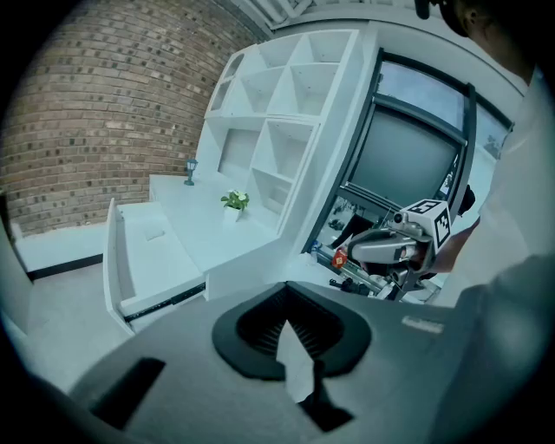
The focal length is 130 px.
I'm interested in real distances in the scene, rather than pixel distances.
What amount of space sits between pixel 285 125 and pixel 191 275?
27.70 inches

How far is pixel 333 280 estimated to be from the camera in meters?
0.959

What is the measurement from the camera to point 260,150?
617mm

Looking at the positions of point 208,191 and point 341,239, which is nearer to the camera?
point 208,191

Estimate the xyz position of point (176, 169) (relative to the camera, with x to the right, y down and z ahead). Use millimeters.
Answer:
(-926, -454, 948)

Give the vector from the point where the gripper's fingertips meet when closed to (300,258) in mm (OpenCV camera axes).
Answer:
(172, 287, 1001)

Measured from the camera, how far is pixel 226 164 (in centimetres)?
115.6

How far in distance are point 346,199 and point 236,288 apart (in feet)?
3.093

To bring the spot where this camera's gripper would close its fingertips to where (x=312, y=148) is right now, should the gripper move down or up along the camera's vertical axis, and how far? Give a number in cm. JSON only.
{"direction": "up", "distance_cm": 33.1}

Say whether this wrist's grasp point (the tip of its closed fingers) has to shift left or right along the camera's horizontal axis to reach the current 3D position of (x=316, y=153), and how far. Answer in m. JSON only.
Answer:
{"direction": "right", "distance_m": 0.144}

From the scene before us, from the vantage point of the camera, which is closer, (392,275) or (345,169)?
(392,275)

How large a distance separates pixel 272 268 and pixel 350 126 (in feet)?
3.248

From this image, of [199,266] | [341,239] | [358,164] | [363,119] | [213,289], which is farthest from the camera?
[341,239]

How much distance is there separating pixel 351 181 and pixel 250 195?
2.764 ft

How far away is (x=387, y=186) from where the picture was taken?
88.5 centimetres

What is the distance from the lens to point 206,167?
1.063 m

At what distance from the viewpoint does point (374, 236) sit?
8.20 inches

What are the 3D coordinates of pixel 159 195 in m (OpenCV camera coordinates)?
(-0.621, -0.127, 0.525)

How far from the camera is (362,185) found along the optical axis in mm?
988

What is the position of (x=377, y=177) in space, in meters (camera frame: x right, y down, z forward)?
(0.810, -0.356, 0.909)

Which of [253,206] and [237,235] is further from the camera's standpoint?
[253,206]

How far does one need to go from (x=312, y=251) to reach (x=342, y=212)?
44.8 centimetres

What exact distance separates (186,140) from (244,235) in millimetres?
1082

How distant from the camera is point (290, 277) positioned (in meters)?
0.892

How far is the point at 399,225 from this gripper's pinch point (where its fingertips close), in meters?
0.224

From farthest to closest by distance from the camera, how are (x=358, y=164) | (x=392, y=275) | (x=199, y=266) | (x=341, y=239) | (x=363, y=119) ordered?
(x=341, y=239), (x=358, y=164), (x=363, y=119), (x=199, y=266), (x=392, y=275)

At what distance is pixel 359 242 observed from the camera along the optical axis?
0.189 meters
